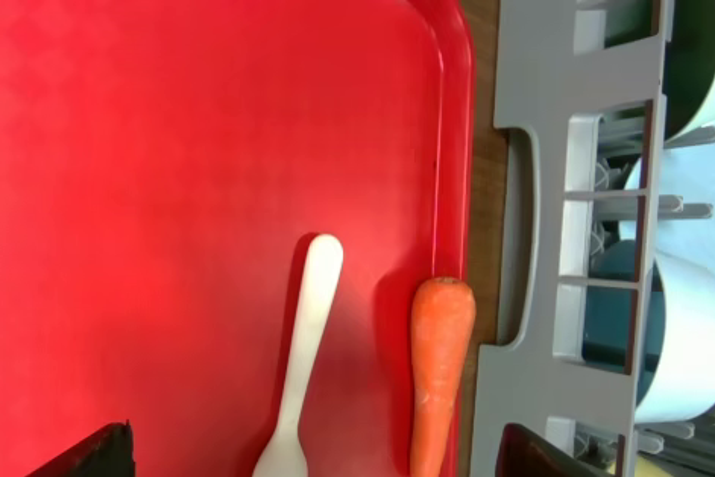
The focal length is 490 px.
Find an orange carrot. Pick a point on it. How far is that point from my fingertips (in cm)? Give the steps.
Where the fingertips would meet: at (314, 449), depth: about 9.5 cm
Orange carrot: at (442, 316), depth: about 27.9 cm
Ahead = object depth - fingertip depth = 27.9 - 9.5 = 18.4 cm
Right of the fingertips: about 7.1 cm
Down from the fingertips: about -1.0 cm
Total distance = sqrt(ahead^2 + right^2 + down^2) = sqrt(18.4^2 + 7.1^2 + (-1.0)^2) = 19.7 cm
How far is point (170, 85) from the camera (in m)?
0.213
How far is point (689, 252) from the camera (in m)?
0.374
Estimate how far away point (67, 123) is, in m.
0.191
